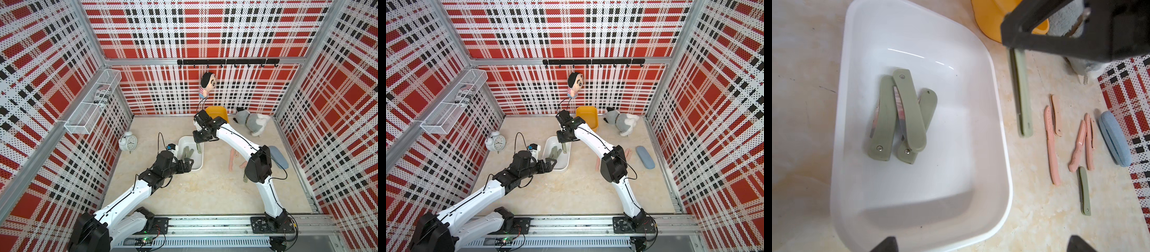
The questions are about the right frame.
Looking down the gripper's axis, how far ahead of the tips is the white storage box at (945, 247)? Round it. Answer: Looks like 4 cm.
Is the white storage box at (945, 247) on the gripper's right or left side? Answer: For the white storage box at (945, 247), it's left.
